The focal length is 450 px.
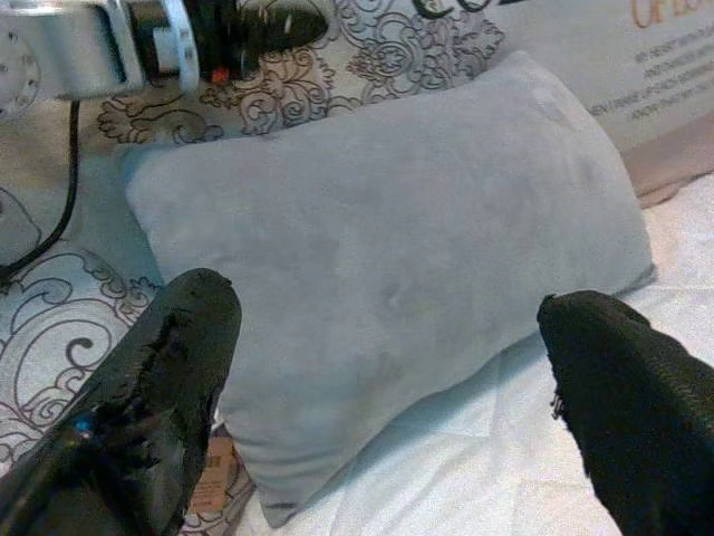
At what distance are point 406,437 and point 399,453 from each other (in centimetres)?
1.4

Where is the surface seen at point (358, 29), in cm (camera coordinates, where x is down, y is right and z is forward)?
(-20.3, 0.1, 38.9)

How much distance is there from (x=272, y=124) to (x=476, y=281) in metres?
0.208

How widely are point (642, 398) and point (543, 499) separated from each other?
0.229 metres

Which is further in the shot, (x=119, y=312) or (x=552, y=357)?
(x=119, y=312)

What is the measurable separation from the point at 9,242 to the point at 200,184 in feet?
0.433

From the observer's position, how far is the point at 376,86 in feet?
1.320

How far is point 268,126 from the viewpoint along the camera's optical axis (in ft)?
1.223

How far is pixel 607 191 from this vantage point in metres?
0.380

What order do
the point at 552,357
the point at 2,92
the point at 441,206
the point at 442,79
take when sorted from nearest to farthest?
the point at 552,357 < the point at 2,92 < the point at 441,206 < the point at 442,79

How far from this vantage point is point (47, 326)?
0.291 meters

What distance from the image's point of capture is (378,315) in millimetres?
299

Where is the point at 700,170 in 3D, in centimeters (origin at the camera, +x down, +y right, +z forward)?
(-12.5, 45.6, 59.6)

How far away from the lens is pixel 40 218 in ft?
0.997

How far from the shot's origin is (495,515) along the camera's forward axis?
256 millimetres

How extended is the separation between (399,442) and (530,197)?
207 millimetres

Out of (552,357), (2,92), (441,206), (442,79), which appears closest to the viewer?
(552,357)

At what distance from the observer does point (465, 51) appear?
43.1 cm

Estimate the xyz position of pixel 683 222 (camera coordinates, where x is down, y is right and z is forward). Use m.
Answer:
(-0.046, 0.365, 0.501)

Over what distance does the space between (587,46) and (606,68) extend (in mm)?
36

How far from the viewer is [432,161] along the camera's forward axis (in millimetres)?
330

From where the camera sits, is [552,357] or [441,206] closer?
[552,357]
